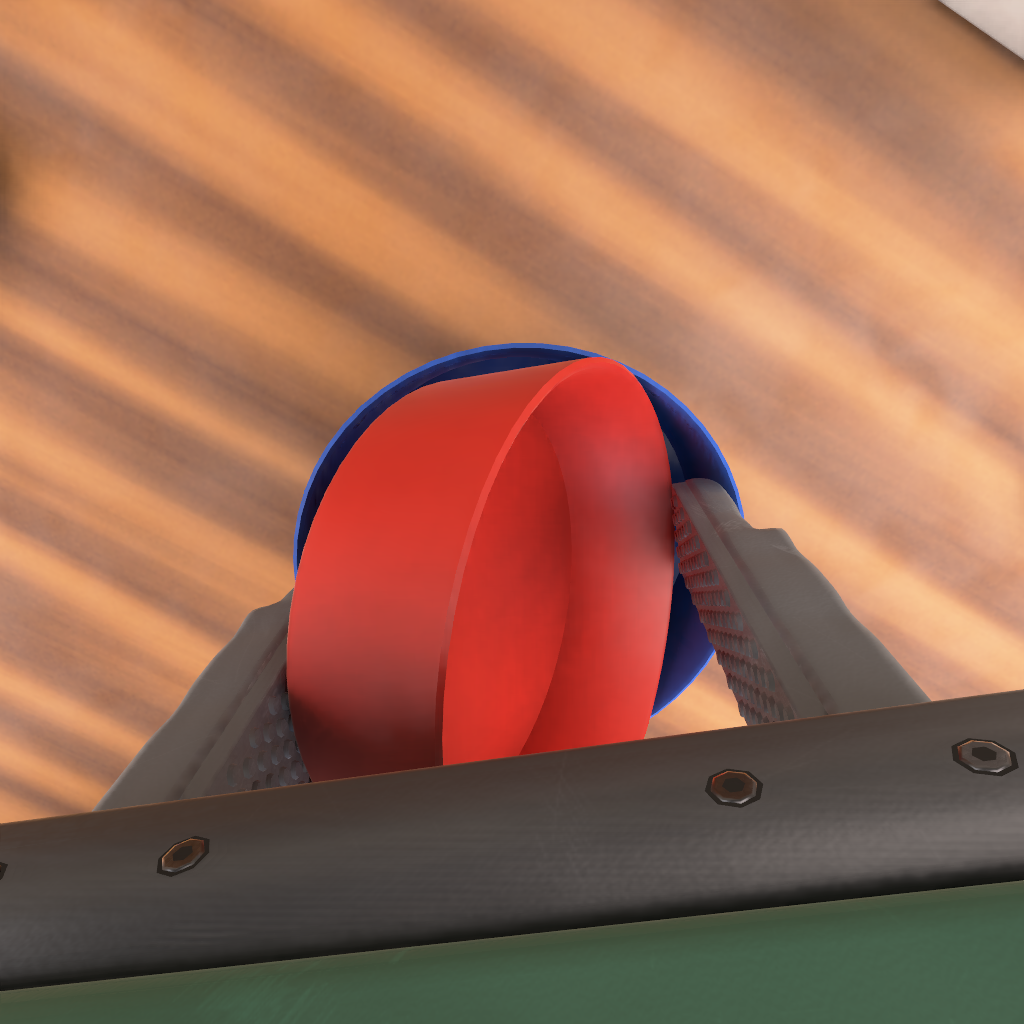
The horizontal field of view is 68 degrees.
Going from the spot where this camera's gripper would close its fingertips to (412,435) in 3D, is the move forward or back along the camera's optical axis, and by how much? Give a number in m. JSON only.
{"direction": "back", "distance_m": 0.063}

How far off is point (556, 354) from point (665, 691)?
89 mm

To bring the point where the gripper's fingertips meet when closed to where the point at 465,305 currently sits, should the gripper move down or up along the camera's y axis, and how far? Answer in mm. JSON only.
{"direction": "up", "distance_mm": 72}

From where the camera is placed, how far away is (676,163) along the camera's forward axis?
0.689 ft

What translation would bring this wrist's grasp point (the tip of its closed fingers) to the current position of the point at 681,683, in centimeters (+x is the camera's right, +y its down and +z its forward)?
(3.9, 3.2, 0.0)

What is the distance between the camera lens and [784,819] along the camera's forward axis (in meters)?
0.06

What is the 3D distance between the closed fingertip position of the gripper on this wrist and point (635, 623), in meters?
0.04

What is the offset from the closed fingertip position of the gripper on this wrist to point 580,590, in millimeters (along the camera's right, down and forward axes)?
(15, 10, 11)

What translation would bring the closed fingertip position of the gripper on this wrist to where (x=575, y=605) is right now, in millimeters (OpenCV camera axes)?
(14, 14, 11)

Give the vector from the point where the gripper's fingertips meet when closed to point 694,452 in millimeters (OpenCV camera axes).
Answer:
(40, -24, -9)

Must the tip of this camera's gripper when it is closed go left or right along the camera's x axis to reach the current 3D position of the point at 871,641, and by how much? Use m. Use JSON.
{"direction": "right", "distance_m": 0.045}

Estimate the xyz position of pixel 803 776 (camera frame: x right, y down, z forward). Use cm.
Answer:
(2.5, 2.3, 6.5)

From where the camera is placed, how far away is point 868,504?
24.1 centimetres

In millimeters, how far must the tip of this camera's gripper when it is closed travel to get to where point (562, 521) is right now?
13

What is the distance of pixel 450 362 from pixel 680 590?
3.51 inches

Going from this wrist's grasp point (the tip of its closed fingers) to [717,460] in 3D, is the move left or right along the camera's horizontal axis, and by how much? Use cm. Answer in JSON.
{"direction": "right", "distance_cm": 4.3}

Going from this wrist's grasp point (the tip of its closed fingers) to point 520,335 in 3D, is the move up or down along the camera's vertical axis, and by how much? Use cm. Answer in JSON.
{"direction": "up", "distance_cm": 6.4}

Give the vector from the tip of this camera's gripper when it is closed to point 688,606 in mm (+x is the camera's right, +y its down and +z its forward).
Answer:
(43, 14, 9)

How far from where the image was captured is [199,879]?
6.6cm
